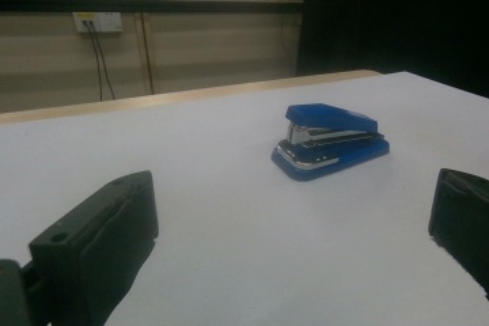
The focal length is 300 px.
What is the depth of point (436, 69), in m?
0.839
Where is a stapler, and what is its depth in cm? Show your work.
Location: (334, 139)
Edge pixels: (274, 151), (370, 119)
Apparent size = √((370 − 274)² + (151 − 119)²) = 101 px
Real size ≈ 11.0 cm
Distance from the camera = focal length × real size / apparent size = 300 × 11.0 / 101 = 32.7 cm
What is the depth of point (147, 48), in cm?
137.4
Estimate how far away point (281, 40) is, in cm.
174.2
